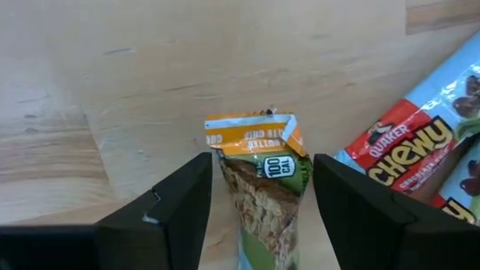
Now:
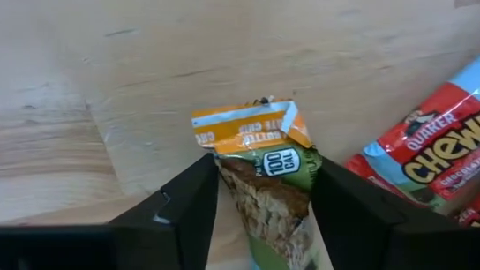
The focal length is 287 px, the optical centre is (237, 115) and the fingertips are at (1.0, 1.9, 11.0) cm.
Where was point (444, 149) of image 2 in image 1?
[400, 156]
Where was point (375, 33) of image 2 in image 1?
[341, 55]
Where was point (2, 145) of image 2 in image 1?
[1, 151]
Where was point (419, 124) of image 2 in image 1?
[379, 134]
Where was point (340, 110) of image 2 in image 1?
[311, 122]
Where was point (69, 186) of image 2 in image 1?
[64, 191]
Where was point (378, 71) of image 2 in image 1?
[344, 87]
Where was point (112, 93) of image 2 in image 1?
[108, 104]
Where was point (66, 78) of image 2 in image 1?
[64, 90]
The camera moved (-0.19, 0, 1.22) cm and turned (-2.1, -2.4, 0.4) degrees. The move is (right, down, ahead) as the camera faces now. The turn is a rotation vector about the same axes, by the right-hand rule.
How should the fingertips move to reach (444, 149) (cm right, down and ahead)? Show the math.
In image 1: (400, 156)
Lens distortion: small
Corrected for the turn = (400, 156) rotated by (2.1, 2.4, -0.4) degrees = (416, 145)
Shift in x = 416 - 444 = -28 px
Pixels from centre = 416 - 237 = 179 px
Depth = (focal length × move right - pixels from centre × move ahead) / shift = (287 × (-0.19) - 179 × 1.22) / (-28) = (-54.53 - 218.38) / (-28) = -272.91 / (-28) = 9.7 cm
Right of the camera = (x - centre x) × depth / focal length = (444 - 237) × 9.7 / 287 = 7.0 cm
Down from the camera = (y - centre y) × depth / focal length = (149 - 115) × 9.7 / 287 = 1.1 cm
Offset = (right, down, depth) - fingertips = (7.0, 1.1, 9.7) - (1.0, 1.9, 11.0) = (6.0, -0.8, -1.3) cm
Between the fingers? no
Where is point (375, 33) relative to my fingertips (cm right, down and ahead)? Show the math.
In image 1: (341, 55)
Lens distortion: small
Corrected for the turn = (341, 55) rotated by (2.1, 2.4, -0.4) degrees = (355, 42)
Shift in x = 355 - 375 = -20 px
Pixels from centre = 355 - 237 = 118 px
Depth = (focal length × move right - pixels from centre × move ahead) / shift = (287 × (-0.19) - 118 × 1.22) / (-20) = (-54.53 - 143.96) / (-20) = -198.49 / (-20) = 9.9 cm
Right of the camera = (x - centre x) × depth / focal length = (375 - 237) × 9.9 / 287 = 4.8 cm
Down from the camera = (y - centre y) × depth / focal length = (33 - 115) × 9.9 / 287 = -2.8 cm
Offset = (right, down, depth) - fingertips = (4.8, -2.8, 9.9) - (1.0, 1.9, 11.0) = (3.8, -4.7, -1.1) cm
Between the fingers? no
